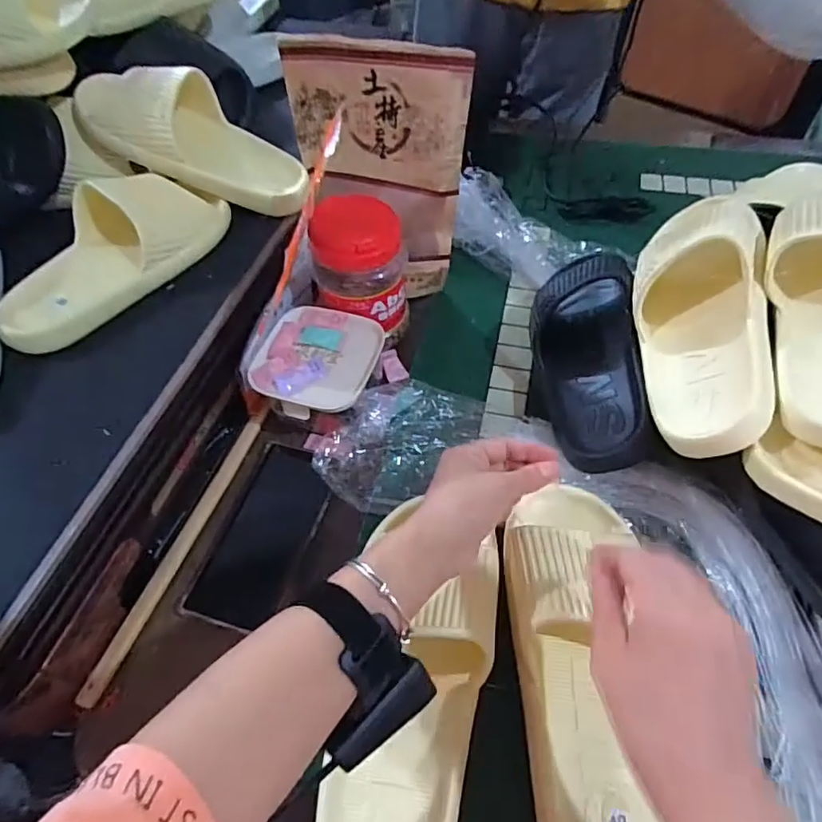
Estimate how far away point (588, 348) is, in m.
0.50
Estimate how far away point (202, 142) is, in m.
0.52
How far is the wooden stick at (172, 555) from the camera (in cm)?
48.0
